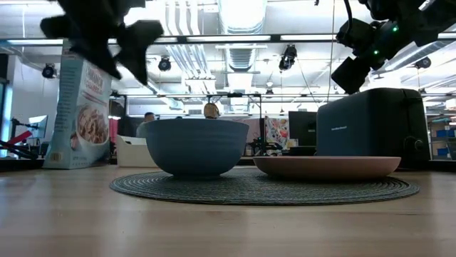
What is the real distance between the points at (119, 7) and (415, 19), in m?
0.454
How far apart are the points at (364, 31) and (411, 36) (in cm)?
10.1
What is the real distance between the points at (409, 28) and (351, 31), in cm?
11.2
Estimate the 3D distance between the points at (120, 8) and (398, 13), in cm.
44.3
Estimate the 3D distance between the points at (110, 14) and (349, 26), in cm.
45.1
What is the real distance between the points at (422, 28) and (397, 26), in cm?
3.4
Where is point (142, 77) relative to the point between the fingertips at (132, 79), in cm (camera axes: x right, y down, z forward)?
2.7, 0.2, -2.5
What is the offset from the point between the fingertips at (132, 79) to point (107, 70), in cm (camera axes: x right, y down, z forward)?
-3.5, -1.3, -1.0
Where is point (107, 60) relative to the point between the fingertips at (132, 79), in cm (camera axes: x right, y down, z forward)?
-3.4, -2.8, -1.3
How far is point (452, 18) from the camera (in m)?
0.376
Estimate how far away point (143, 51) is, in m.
0.277
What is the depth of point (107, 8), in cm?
29.3
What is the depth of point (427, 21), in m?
0.379
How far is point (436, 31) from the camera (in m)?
0.371
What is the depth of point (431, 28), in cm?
36.9
